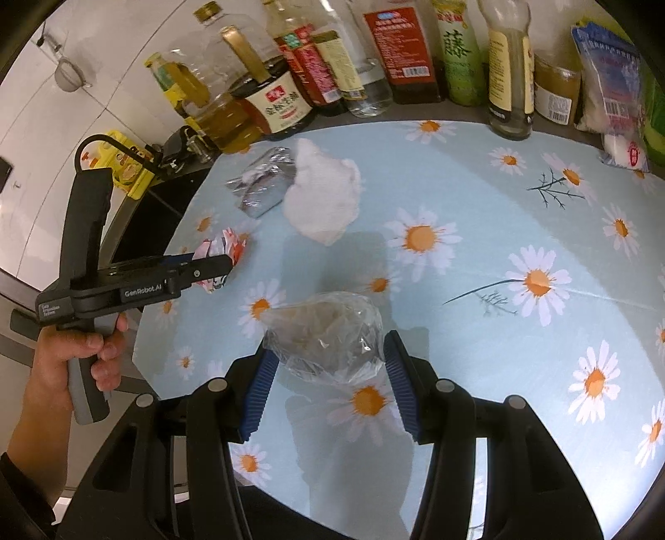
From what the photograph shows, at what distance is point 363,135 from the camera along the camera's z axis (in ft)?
0.929

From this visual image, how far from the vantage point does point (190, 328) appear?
0.910ft

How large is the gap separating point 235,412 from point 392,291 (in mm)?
154

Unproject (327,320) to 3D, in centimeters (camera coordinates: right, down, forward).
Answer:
(-0.1, 1.8, 10.0)

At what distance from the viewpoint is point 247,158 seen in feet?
1.237

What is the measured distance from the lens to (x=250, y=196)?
26.0 centimetres

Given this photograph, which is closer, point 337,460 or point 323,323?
point 323,323

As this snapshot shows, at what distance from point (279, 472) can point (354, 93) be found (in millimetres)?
412

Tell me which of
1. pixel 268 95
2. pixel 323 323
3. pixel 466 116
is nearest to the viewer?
pixel 323 323

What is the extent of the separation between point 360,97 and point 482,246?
232 mm

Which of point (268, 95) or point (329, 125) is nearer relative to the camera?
point (268, 95)

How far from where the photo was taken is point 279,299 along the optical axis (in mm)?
238

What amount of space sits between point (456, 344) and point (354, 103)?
302mm

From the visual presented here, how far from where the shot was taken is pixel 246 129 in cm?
37.3

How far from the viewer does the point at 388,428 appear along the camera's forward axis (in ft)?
0.512

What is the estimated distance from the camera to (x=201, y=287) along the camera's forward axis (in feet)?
0.967

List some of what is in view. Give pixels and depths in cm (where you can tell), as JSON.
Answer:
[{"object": "clear plastic bag wad", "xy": [328, 337]}, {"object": "white tiled wall", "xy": [104, 62]}, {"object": "table", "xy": [440, 125], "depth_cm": 24.1}]

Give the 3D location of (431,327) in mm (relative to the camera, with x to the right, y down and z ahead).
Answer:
(74, 38, 173)
